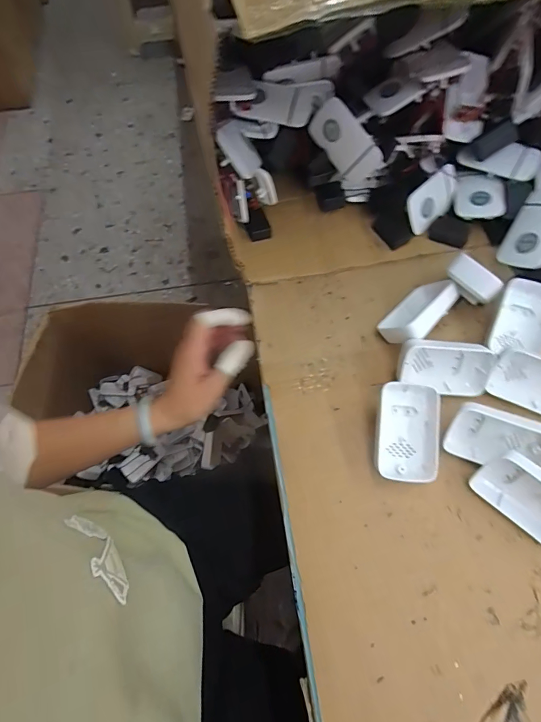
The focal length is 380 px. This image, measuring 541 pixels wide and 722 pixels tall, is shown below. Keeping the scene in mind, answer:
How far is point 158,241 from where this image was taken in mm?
1557

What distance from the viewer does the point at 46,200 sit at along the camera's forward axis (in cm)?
167.3

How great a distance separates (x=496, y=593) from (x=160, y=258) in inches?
57.91

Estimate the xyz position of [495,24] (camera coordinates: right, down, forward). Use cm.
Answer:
(29.8, -44.6, 50.8)

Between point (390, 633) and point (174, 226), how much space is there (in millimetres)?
1563

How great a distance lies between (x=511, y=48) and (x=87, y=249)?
1457 millimetres

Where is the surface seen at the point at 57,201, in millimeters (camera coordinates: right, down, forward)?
(-927, -693, 1661)

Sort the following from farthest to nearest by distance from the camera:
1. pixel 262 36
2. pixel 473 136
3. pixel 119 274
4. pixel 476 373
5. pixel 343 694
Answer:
pixel 119 274 → pixel 473 136 → pixel 476 373 → pixel 343 694 → pixel 262 36

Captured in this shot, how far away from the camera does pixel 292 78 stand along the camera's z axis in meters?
0.49

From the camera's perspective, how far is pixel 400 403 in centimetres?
40.8

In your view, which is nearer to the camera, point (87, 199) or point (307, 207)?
point (307, 207)

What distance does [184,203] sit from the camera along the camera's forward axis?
167.4cm

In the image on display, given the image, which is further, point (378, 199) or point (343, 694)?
point (378, 199)

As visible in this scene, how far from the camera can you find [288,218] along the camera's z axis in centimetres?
54.6

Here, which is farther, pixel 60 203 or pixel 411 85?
pixel 60 203

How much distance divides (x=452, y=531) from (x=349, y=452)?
121 millimetres

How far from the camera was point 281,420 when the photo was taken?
430mm

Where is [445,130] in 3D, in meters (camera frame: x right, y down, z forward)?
(0.229, -0.301, 0.499)

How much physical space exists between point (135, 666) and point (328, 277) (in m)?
0.44

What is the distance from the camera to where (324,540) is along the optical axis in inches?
14.77

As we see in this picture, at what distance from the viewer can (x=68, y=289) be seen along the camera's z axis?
1438mm

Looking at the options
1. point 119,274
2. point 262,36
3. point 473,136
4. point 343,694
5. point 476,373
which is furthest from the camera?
point 119,274

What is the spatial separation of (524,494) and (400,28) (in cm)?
54.1
